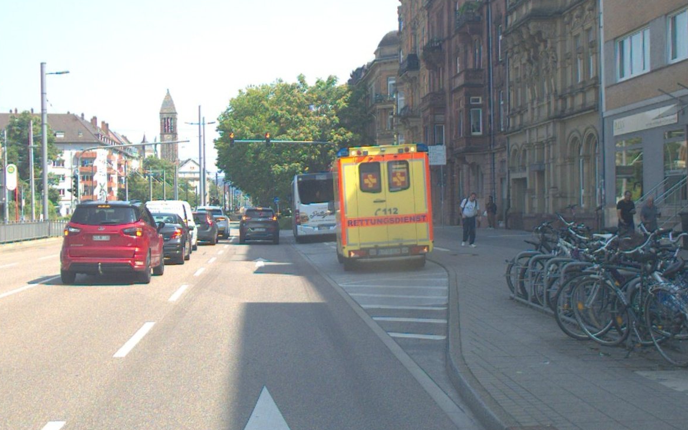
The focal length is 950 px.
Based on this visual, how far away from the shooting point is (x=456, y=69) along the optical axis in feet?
210

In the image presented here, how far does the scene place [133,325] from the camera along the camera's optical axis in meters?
12.3

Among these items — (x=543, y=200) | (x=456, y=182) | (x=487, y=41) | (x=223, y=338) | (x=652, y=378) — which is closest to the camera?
(x=652, y=378)

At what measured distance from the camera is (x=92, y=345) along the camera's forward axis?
34.3 feet

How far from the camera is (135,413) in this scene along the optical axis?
7100 millimetres

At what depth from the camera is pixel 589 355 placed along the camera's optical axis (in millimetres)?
9136

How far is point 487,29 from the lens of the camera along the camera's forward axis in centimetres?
5370

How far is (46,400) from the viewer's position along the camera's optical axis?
299 inches

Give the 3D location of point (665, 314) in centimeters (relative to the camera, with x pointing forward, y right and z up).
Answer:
(882, 290, -85)

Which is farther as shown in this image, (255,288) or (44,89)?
(44,89)

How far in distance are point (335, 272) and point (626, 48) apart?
57.7 ft

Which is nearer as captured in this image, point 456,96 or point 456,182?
point 456,96

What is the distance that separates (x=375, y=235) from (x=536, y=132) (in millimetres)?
24637

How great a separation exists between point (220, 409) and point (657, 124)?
91.0ft

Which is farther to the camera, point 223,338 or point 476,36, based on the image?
point 476,36

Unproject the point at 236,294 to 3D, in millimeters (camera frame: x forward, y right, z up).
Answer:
(16930, -1915, -1343)

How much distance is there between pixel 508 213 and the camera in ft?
165

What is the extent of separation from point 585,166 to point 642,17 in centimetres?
766

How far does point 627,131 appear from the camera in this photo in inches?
1376

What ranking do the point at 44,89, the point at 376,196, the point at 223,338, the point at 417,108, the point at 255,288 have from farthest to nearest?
the point at 417,108
the point at 44,89
the point at 376,196
the point at 255,288
the point at 223,338

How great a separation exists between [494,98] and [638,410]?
4749 cm

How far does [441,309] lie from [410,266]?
8.65 metres

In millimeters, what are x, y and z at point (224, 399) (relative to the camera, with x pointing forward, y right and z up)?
(7710, -973, -1425)
